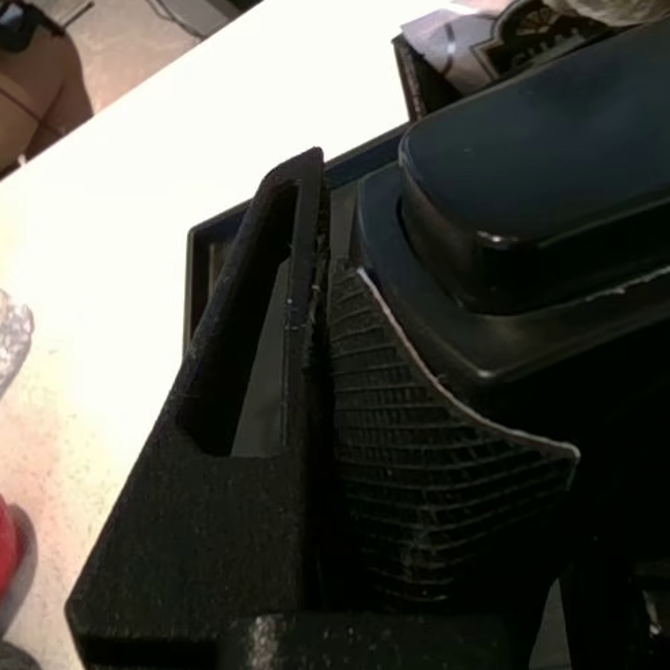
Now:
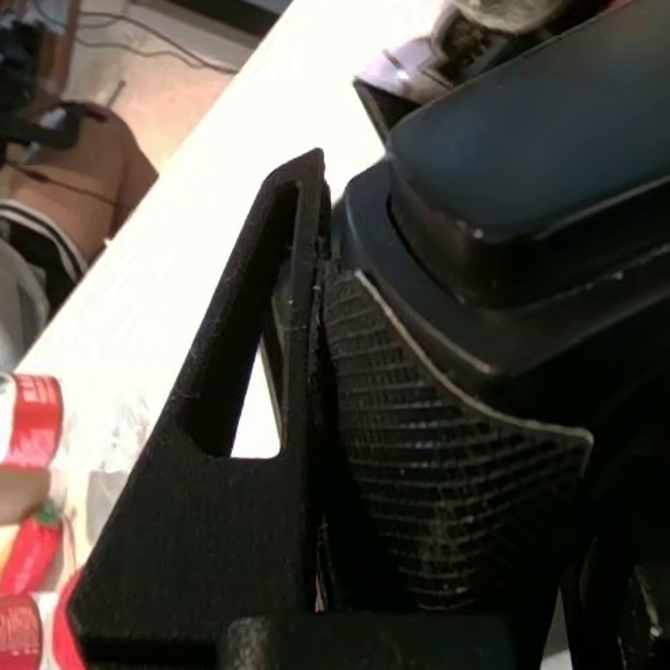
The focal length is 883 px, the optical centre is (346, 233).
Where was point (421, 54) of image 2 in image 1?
[479, 33]
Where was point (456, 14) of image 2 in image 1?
out of view
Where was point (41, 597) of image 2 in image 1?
out of view
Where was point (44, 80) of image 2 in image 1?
out of view
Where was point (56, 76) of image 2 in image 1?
out of view
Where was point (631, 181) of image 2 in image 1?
on the gripper
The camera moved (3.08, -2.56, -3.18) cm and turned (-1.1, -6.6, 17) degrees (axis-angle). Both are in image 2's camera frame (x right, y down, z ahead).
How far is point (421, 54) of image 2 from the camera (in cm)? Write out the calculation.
Same point in image 1: (479, 33)
Lens distortion: small
With the camera's turn undone = (479, 33) rotated by (1.1, 6.6, -17) degrees = (515, -35)
Shift in x = 515 − 421 = 94 px
Pixels from centre = 515 − 346 = 169 px
Depth = (focal length × move right − pixels from centre × move ahead) / shift = (883 × 3.08 − 169 × (-3.18)) / 94 = (2719.64 − (-537.42)) / 94 = 3257.06 / 94 = 34.6 cm
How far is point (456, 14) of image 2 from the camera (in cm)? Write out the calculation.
Same point in image 1: out of view, so can't triangulate
Estimated depth ≈ 32.6 cm
